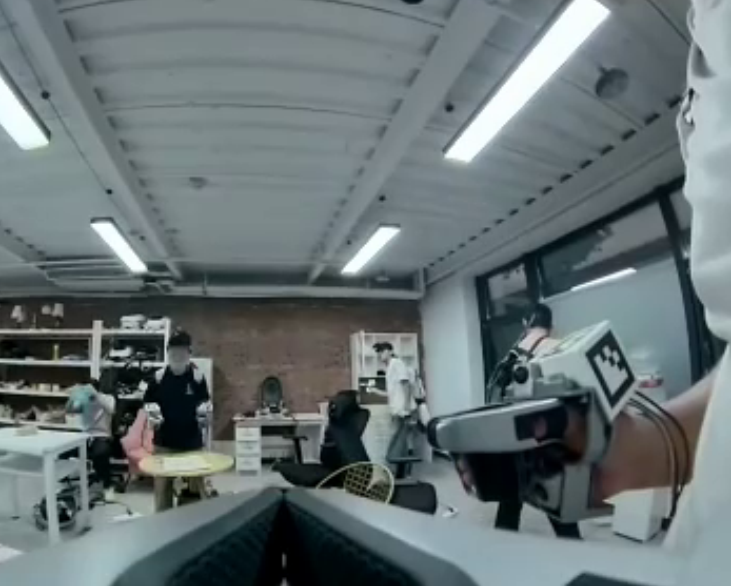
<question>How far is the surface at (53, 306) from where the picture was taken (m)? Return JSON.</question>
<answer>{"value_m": 2.89}</answer>
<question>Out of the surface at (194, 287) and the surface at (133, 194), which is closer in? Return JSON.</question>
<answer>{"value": "surface at (133, 194)"}</answer>
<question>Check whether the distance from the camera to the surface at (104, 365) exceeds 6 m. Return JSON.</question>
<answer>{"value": false}</answer>
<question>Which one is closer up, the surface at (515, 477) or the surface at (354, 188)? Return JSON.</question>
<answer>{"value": "surface at (515, 477)"}</answer>
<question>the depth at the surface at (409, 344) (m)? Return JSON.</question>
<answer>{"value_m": 4.96}</answer>
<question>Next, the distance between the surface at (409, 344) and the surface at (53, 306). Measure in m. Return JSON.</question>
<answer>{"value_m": 5.19}</answer>
